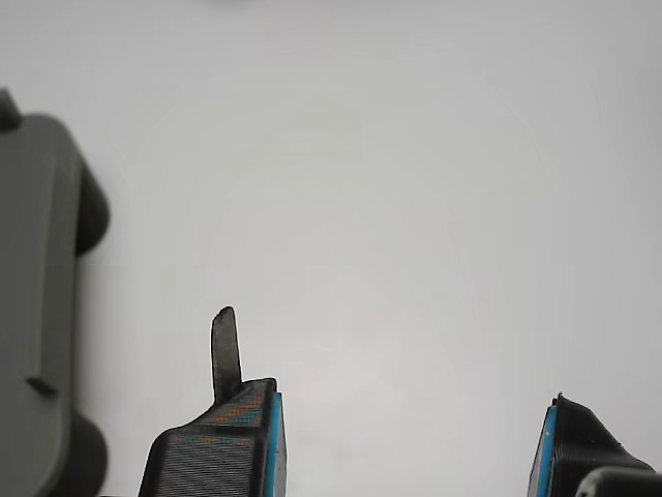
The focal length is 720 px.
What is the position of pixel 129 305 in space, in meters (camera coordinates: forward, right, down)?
(0.304, -0.094, 0.018)

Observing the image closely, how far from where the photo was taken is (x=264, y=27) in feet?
1.220

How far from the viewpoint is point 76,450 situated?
0.246 m

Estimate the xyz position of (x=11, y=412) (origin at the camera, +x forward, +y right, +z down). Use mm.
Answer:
(222, -118, 53)

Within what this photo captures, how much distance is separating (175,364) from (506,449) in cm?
14.1

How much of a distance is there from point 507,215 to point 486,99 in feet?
0.221

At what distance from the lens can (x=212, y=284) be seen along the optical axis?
1.006 feet

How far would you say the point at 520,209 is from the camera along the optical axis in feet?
1.041

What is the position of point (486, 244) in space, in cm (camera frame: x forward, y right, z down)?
(31.0, 6.3, -0.9)

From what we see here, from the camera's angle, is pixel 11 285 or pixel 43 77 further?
pixel 43 77

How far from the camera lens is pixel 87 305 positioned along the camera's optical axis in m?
0.305

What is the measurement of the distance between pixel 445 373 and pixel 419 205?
0.259 feet

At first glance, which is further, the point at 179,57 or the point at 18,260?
the point at 179,57

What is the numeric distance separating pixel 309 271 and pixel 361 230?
3.0cm

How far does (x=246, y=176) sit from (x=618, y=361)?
0.189m

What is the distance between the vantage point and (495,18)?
0.371 m

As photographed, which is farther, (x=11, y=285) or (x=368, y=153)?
(x=368, y=153)

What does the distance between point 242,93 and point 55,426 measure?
0.199m

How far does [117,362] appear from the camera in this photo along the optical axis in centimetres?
29.2

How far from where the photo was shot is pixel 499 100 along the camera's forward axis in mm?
345

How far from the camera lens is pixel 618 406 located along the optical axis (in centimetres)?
27.4
